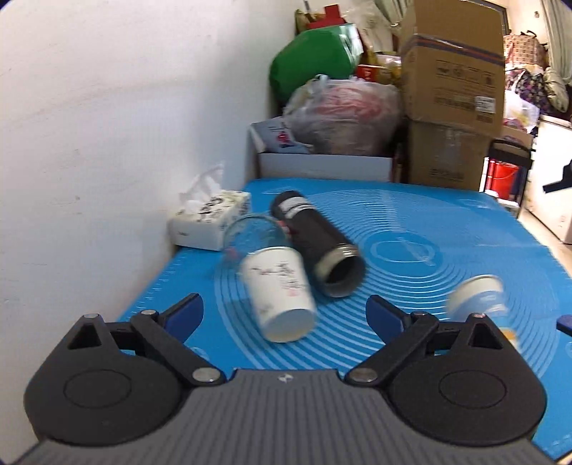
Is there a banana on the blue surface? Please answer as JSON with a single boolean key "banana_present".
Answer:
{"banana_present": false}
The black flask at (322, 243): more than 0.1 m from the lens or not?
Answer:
Yes.
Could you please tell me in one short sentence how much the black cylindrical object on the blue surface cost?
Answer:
I can't tell its price from the photo.
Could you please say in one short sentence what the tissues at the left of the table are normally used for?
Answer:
They are normally used for wiping hands, faces or small spills.
